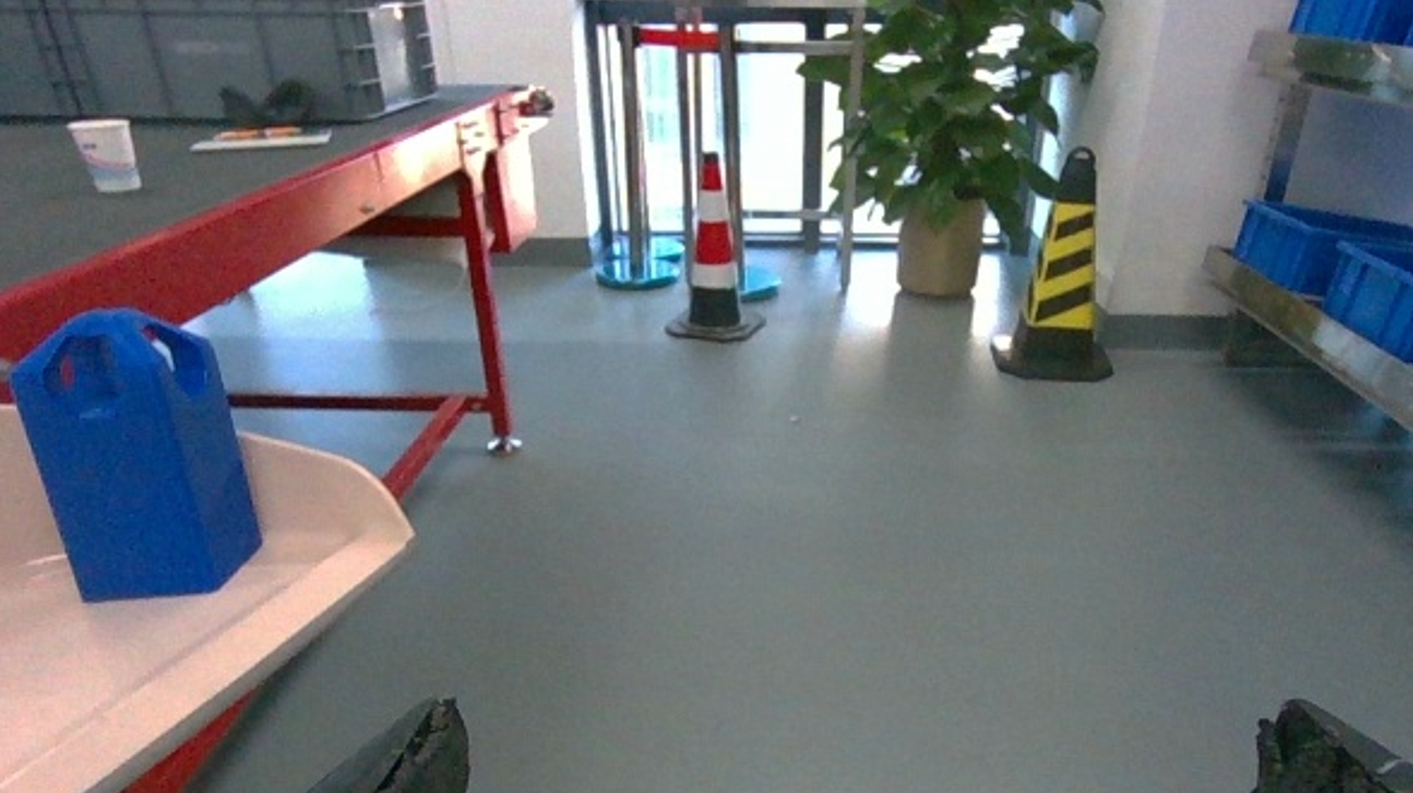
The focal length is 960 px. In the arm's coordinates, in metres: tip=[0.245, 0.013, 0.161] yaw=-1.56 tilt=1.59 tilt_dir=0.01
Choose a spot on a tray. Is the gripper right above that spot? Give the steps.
Tray: pixel (123, 645)
Spot straight below the gripper: below the image
Offset right in the image: about -0.200 m
Offset up in the image: about 0.148 m
Image right, in the arm's axes = (cos(yaw), sin(yaw)) = (cos(-1.56), sin(-1.56)) = (0.011, -1.000)
Image up, in the arm's axes = (-sin(yaw), cos(yaw)) = (1.000, 0.011)
Move = offset right * image right + offset up * image up = -0.200 * (0.011, -1.000) + 0.148 * (1.000, 0.011) = (0.146, 0.202) m
New position = tip + move = (0.245, 0.013) + (0.146, 0.202) = (0.391, 0.215) m
Distance to move = sqrt(0.146^2 + 0.202^2) = 0.249 m
Lined up (within 0.02 m)? 0.249 >= 0.02, so no
